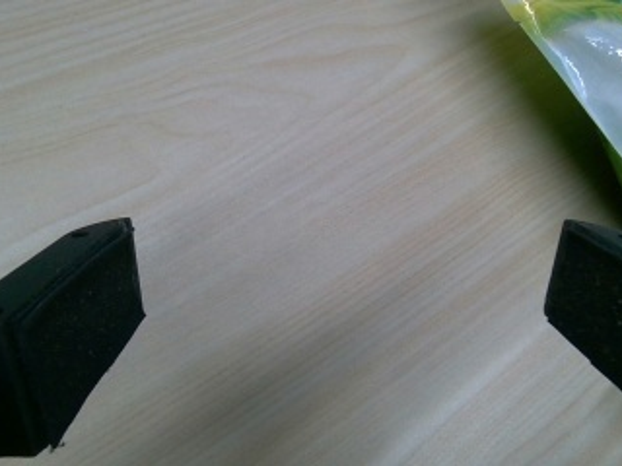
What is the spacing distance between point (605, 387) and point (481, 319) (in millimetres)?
49

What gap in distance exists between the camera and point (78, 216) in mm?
144

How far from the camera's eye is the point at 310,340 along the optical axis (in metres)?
0.140

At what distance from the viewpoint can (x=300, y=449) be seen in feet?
0.416

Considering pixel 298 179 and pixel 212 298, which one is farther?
pixel 298 179

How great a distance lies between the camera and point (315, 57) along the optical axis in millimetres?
187

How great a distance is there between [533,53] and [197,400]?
21.9 centimetres

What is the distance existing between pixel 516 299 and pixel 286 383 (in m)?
0.090

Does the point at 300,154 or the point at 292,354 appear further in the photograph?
the point at 300,154

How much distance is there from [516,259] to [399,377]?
0.221ft

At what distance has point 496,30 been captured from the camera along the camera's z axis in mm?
212

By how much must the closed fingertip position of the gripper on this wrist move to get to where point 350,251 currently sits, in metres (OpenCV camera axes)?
(0.004, 0.005, 0.042)

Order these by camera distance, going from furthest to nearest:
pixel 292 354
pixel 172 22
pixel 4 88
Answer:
1. pixel 172 22
2. pixel 4 88
3. pixel 292 354

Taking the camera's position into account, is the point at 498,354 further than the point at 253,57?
No

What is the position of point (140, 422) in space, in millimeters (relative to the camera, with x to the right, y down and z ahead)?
(-50, 56, 123)

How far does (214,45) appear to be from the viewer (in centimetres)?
18.1

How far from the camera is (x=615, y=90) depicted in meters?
0.162

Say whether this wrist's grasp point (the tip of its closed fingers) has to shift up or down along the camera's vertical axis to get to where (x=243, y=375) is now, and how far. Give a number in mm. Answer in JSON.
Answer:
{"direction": "down", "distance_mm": 43}

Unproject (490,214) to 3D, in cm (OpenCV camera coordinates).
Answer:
(7.2, -0.7, 16.9)

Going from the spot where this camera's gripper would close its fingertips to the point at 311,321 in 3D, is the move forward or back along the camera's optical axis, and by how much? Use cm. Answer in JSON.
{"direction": "forward", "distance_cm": 3.1}

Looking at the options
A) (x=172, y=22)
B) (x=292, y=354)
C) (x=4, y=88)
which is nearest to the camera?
(x=292, y=354)

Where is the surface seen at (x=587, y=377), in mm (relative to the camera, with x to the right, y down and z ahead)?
(99, 52, 148)

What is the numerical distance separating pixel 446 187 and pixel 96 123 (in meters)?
0.138

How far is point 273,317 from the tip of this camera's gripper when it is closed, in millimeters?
46

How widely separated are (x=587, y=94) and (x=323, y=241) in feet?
0.395

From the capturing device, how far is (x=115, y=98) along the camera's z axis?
0.539ft

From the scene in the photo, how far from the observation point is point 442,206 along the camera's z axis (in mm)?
167
